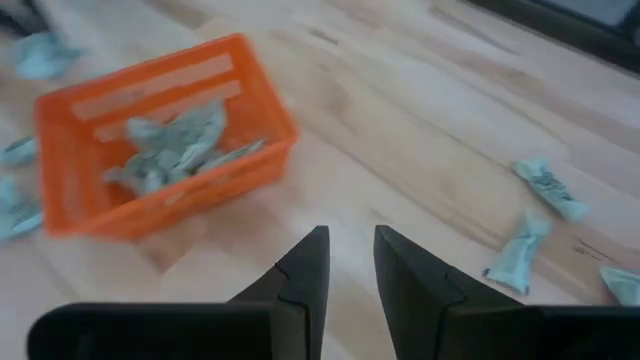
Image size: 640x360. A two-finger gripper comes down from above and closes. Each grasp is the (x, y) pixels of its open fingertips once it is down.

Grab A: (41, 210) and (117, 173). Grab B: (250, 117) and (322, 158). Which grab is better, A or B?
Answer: A

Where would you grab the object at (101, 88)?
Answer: [[240, 135], [330, 139]]

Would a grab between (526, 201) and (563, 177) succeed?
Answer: Yes

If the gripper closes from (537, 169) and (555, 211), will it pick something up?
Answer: No

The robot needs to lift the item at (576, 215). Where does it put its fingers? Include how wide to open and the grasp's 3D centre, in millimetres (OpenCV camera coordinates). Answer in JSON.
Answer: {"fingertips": [[524, 200], [564, 177]], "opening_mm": 42, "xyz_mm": [172, 4, 248]}

